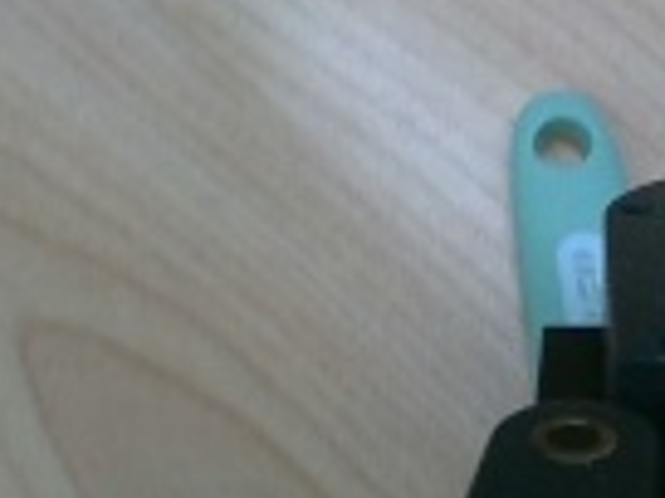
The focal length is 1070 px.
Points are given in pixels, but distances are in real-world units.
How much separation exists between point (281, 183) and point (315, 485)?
0.04 metres

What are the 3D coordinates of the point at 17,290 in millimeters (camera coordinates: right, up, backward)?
(-40, -5, -158)

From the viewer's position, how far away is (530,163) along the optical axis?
5.72 inches

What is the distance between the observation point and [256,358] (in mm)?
148

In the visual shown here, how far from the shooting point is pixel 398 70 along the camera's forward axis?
6.22 inches

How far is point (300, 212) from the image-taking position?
0.15m

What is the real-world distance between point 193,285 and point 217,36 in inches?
1.50

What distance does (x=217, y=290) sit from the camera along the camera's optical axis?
0.500 ft

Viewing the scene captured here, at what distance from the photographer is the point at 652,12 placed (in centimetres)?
15.4

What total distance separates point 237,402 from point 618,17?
7.7 centimetres

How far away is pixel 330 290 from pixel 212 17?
4.7 cm

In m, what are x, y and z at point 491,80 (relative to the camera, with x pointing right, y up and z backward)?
(0.023, 0.025, -0.155)

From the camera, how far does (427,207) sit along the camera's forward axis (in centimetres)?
15.1

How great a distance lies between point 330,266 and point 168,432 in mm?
29

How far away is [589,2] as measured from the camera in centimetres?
15.6

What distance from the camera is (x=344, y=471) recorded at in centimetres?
14.2

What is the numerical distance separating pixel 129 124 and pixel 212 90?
1.2 cm

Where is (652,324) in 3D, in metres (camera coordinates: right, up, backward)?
(0.024, -0.006, -0.079)
